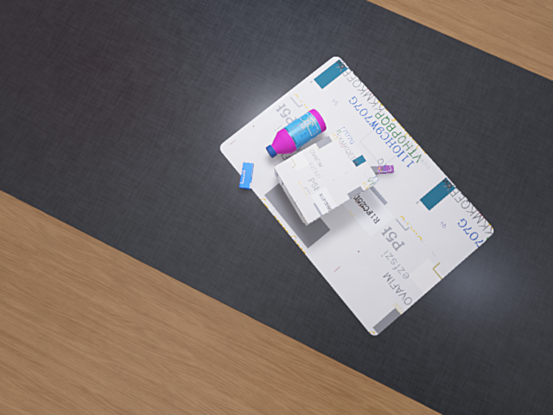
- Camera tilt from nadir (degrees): 7
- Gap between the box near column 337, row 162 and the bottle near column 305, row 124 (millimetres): 18
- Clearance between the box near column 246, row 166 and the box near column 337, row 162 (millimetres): 52
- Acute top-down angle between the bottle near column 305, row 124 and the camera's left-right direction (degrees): 34
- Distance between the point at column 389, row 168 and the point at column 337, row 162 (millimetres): 146
